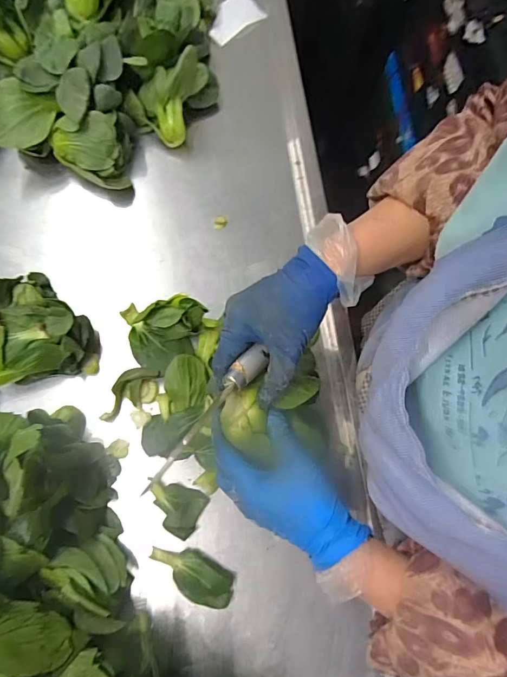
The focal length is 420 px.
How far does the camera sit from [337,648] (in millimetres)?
401

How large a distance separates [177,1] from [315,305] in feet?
1.638

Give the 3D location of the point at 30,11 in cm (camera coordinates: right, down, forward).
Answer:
(-27.5, -39.0, 53.4)

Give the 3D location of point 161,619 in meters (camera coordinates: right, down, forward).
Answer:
(-0.098, 0.298, 0.397)

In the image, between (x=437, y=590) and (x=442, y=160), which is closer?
(x=437, y=590)

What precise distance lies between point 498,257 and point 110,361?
0.431 m

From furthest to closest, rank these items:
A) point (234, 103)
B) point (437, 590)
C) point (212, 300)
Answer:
point (234, 103) > point (212, 300) > point (437, 590)

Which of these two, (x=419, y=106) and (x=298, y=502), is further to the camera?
(x=419, y=106)

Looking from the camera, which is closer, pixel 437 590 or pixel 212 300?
pixel 437 590

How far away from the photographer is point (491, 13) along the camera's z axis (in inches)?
36.40

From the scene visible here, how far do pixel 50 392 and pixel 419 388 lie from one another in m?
0.415

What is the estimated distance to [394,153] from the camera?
1216 millimetres

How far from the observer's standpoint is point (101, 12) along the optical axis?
1.796ft

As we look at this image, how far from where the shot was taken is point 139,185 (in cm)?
57.1

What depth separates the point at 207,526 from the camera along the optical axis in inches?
17.14

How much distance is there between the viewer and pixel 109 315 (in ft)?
1.711

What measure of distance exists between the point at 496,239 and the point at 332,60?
111.8cm

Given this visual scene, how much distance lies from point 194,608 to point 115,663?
0.300 feet

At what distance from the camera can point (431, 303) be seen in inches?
11.48

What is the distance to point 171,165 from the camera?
58.8 centimetres

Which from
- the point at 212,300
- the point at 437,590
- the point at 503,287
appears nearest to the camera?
the point at 503,287

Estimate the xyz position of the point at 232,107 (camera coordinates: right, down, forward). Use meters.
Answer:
(-0.035, -0.306, 0.608)

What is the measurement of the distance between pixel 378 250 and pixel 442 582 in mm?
249
